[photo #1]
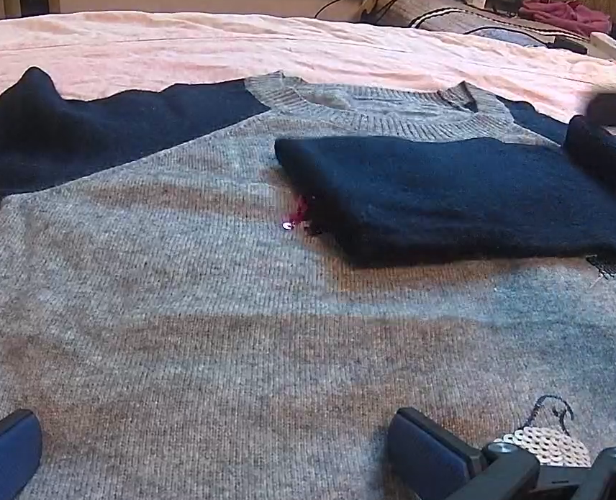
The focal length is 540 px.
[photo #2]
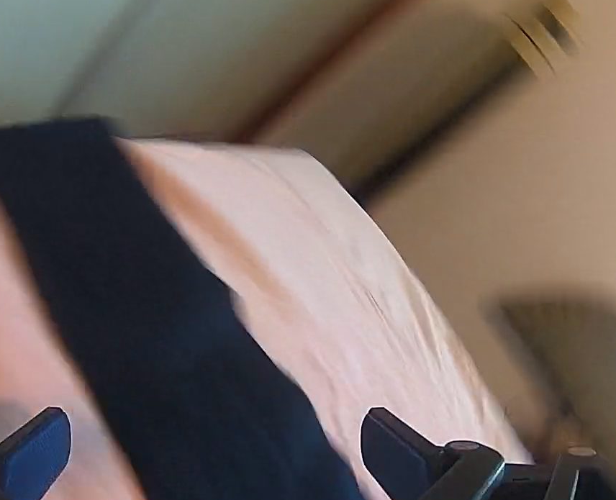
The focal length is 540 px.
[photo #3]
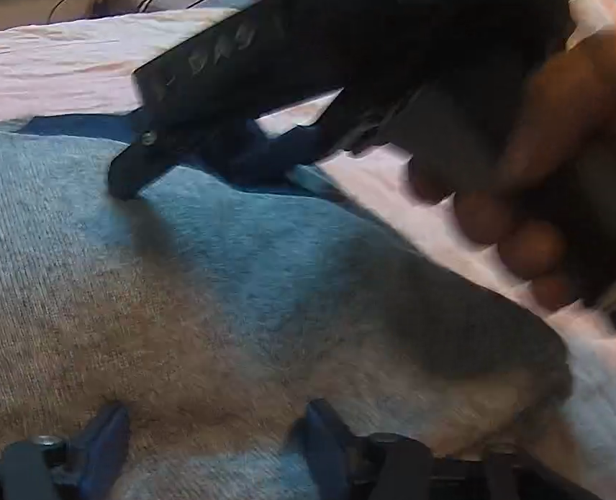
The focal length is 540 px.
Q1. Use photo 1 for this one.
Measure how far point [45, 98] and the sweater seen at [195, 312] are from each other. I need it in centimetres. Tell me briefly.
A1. Straight-line distance, point [45, 98] to the sweater seen at [195, 312]: 19.1 centimeters.

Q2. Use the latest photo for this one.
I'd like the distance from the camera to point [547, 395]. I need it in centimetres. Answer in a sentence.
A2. The distance between the lens and point [547, 395] is 17.4 centimeters.

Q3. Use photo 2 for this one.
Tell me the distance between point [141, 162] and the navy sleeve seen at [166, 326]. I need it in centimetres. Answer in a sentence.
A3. Going straight from point [141, 162] to the navy sleeve seen at [166, 326] covers 11.0 centimeters.

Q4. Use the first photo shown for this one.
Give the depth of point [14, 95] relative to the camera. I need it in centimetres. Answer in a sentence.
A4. The scene depth at point [14, 95] is 28.3 centimeters.

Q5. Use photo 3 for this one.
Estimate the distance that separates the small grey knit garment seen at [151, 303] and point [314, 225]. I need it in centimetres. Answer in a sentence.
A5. The distance separating the small grey knit garment seen at [151, 303] and point [314, 225] is roughly 8.0 centimeters.

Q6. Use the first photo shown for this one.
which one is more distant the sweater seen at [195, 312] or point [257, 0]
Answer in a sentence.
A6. Seen from the camera, of the sweater seen at [195, 312] and point [257, 0] the further one is point [257, 0].

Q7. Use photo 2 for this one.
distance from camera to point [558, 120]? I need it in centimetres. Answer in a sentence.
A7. Relative to the camera, point [558, 120] sits at a depth of 118.0 centimeters.

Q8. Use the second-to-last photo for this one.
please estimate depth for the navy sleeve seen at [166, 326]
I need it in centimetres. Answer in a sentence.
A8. Seen from the camera, the navy sleeve seen at [166, 326] lies at a depth of 22.3 centimeters.

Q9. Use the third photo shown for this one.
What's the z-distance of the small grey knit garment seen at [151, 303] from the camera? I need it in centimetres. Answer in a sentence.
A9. Along the camera's viewing axis, the small grey knit garment seen at [151, 303] is 15.7 centimeters out.

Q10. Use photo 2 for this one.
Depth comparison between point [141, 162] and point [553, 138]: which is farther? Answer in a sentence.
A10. Between point [141, 162] and point [553, 138], the object deeper in the scene is point [553, 138].

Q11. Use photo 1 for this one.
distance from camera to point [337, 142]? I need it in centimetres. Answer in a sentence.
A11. Looking through the camera, point [337, 142] is about 27.2 centimeters away.

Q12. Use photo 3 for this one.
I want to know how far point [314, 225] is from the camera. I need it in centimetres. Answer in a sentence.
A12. From the look of it, point [314, 225] is 21.5 centimeters from the camera.

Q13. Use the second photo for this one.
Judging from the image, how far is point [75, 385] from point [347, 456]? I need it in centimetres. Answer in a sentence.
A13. Taking depth into account, point [75, 385] and point [347, 456] are 15.9 centimeters apart.

